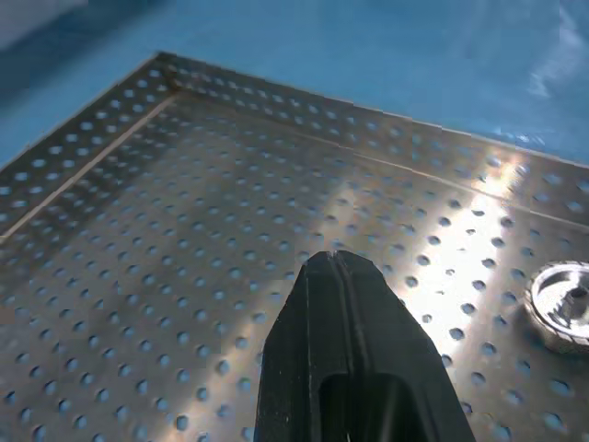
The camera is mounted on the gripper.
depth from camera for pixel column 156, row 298 239 millimetres
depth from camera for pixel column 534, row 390 181 millimetres
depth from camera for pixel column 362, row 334 63 millimetres
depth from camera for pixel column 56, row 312 244 millimetres
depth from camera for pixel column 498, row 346 194 millimetres
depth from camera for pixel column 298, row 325 68 millimetres
